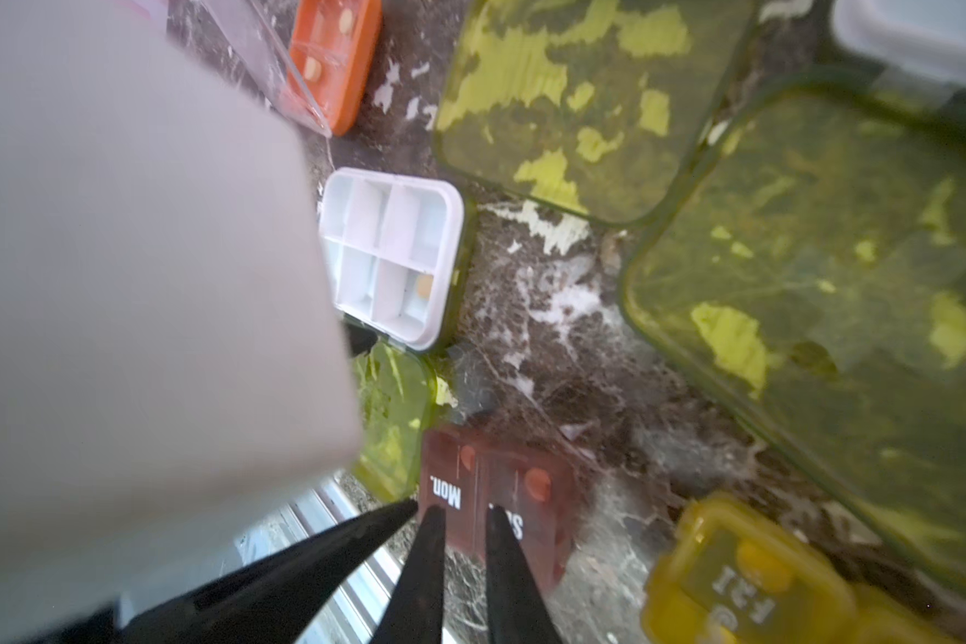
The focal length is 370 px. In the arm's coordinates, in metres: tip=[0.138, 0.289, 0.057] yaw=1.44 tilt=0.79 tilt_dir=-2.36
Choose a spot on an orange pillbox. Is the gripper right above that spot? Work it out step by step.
Orange pillbox: at (337, 47)
Spot straight below the gripper: (520, 484)
Error right in the picture ≈ -0.111 m
Error up in the picture ≈ 0.177 m
Picture right, in the arm's axes = (cos(yaw), sin(yaw)) = (cos(1.44), sin(1.44)) = (0.130, 0.991)
Picture up, in the arm's axes = (-sin(yaw), cos(yaw)) = (-0.991, 0.130)
Move = error right × picture right + error up × picture up = -0.111 × (0.130, 0.991) + 0.177 × (-0.991, 0.130) = (-0.190, -0.087) m
Target = tip + move = (0.138, 0.289) + (-0.190, -0.087) = (-0.052, 0.202) m
Distance to move = √((-0.190)² + (-0.087)²) = 0.209 m
Lined up (within 0.02 m)? 0.209 ≥ 0.02, so no
